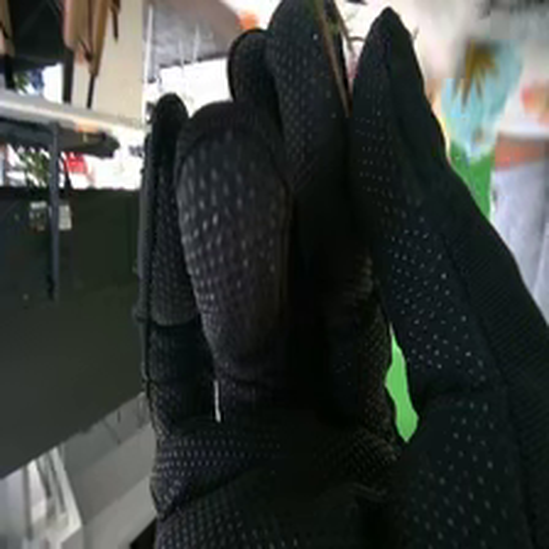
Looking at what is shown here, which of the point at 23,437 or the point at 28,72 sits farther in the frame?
the point at 28,72

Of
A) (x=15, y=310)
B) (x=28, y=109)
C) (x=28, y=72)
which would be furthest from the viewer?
(x=28, y=72)

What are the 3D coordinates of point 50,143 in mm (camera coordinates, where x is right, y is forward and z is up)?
(-496, 599, 159)

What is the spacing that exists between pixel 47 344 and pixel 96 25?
529mm

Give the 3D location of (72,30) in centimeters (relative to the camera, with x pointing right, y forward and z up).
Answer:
(-47.1, 63.0, 31.3)

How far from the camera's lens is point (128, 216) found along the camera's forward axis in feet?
2.672

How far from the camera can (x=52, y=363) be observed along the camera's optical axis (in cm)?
68.2

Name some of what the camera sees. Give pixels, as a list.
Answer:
- thin stem [334,55]

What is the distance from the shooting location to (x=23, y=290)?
627mm

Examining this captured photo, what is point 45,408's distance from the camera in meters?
0.676

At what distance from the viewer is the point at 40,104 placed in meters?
0.506

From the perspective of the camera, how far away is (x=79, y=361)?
0.731m

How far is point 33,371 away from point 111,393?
191mm

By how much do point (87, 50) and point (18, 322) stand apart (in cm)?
47.3

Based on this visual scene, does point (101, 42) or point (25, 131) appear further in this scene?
point (101, 42)

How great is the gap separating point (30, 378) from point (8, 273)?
14.7cm

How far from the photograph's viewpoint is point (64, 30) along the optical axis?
63.1 cm

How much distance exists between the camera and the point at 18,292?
620mm
